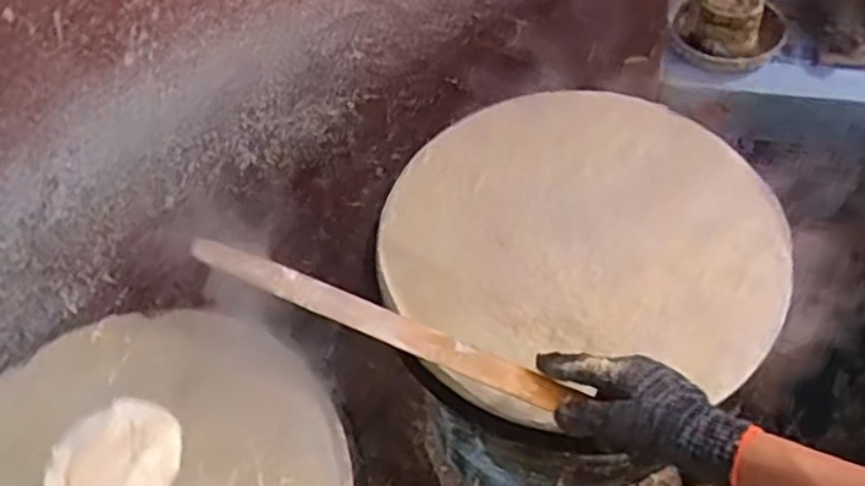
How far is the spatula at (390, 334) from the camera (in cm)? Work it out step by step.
Edges: (192, 244), (563, 402)
True size ≈ 33.8 cm
Size in the image = √((563 − 192)² + (402 − 244)²) = 403 px
Focal length ≈ 740 px
Depth = focal length × true size ÷ size in the image = 740 × 33.8 ÷ 403 = 62.1 cm
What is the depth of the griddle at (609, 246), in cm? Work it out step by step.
Edges: (375, 246), (791, 246)
True size ≈ 39.2 cm
Size in the image = 791 − 375 = 416 px
Depth = focal length × true size ÷ size in the image = 740 × 39.2 ÷ 416 = 69.7 cm
